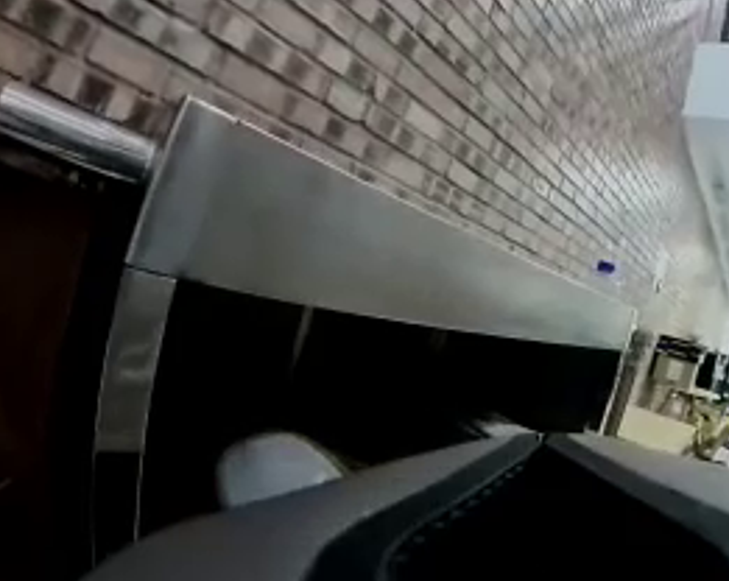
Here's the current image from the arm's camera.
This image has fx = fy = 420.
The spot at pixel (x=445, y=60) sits 86.9 cm from the camera.
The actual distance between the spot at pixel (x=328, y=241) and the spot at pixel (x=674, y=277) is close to 365.7 cm.
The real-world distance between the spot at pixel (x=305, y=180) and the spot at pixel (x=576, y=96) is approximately 138.8 cm.
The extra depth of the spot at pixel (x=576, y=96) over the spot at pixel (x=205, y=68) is 60.6 cm.
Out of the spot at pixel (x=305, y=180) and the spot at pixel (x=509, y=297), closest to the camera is the spot at pixel (x=305, y=180).
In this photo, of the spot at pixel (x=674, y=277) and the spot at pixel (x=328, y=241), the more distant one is the spot at pixel (x=674, y=277).
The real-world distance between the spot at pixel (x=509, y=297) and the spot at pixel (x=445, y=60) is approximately 72.5 cm.
